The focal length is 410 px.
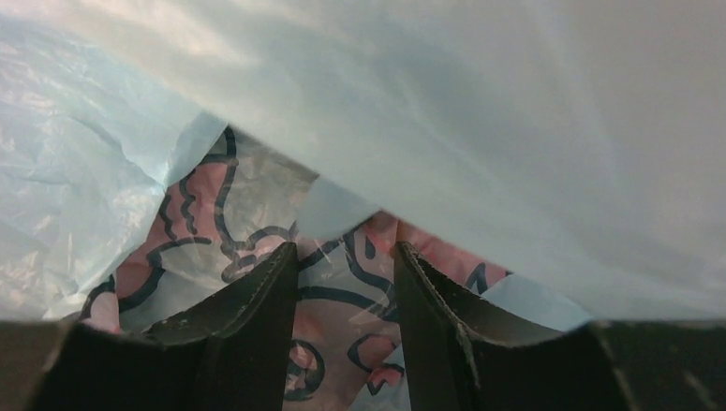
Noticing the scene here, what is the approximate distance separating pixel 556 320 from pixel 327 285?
0.291 feet

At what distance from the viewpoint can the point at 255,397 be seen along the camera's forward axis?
7.9 centimetres

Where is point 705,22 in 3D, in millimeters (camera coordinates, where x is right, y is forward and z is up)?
(149, 180, 80)

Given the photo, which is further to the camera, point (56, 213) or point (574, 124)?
point (574, 124)

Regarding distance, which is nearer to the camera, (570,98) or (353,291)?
(353,291)

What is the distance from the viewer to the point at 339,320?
0.149 metres

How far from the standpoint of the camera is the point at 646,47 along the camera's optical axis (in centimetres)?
17.8

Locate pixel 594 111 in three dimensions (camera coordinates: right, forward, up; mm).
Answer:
(97, 173, 39)

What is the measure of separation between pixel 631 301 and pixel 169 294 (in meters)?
0.186

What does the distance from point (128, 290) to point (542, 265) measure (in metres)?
0.163

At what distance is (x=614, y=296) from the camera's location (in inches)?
6.68

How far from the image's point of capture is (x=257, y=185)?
15.4cm

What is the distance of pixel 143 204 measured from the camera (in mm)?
145

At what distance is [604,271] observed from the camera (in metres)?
0.170

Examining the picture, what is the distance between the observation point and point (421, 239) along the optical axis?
0.154 metres

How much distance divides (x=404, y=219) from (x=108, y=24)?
0.144 m

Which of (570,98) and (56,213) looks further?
(570,98)

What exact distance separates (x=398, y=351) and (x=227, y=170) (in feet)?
0.309

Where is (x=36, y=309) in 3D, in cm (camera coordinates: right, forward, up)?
(-12.1, 14.5, -3.9)

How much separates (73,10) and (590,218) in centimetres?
22.9

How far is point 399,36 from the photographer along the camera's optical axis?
6.39 inches
